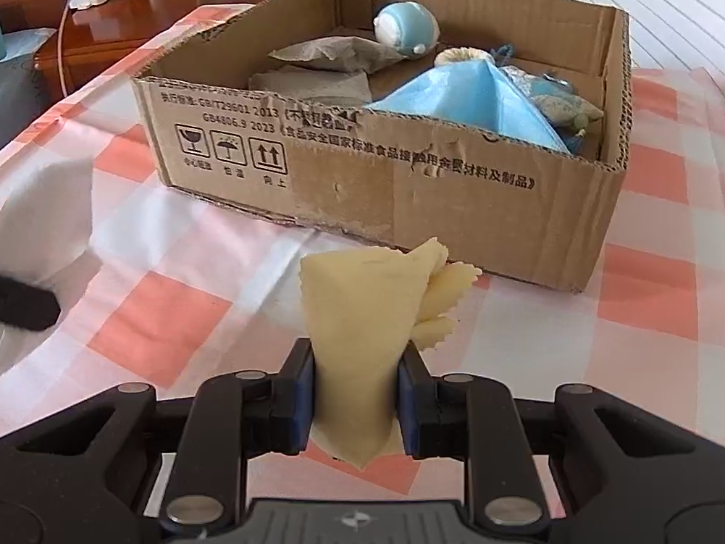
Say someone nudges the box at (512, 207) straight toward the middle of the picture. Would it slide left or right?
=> left
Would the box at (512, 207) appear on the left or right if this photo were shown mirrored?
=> left
